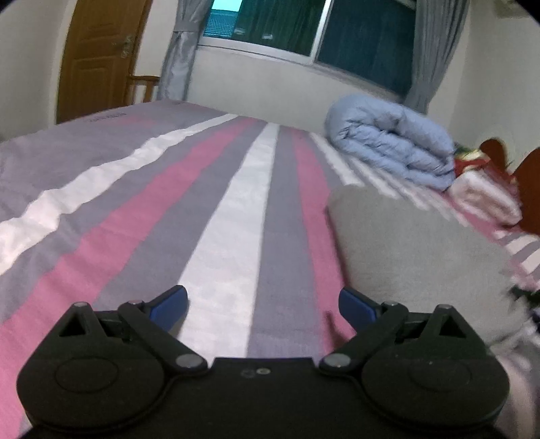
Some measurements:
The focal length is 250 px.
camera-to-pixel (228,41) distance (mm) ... 1406
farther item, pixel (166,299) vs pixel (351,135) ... pixel (351,135)
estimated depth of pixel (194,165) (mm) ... 397
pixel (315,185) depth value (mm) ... 438
